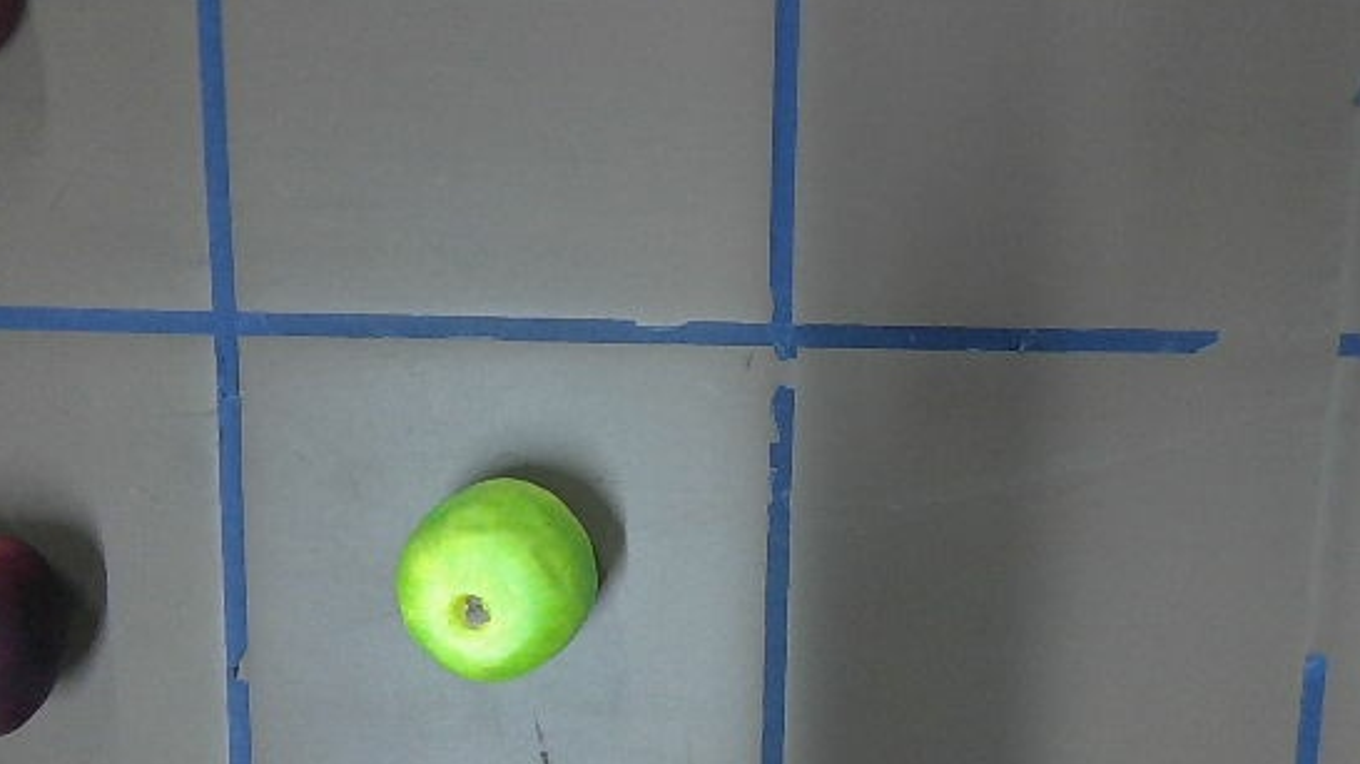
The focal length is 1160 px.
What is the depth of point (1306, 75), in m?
0.476
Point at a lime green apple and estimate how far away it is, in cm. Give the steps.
Position in the image: (496, 581)
Edges: (424, 653), (569, 508)
Apparent span = sqrt((569 - 424)^2 + (653 - 508)^2) = 205 px
Physical span: about 8.0 cm
Distance from the camera = focal length * physical span / apparent span = 1160 * 8.0 / 205 = 45.3 cm
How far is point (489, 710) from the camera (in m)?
0.521
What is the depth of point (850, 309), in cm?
49.3
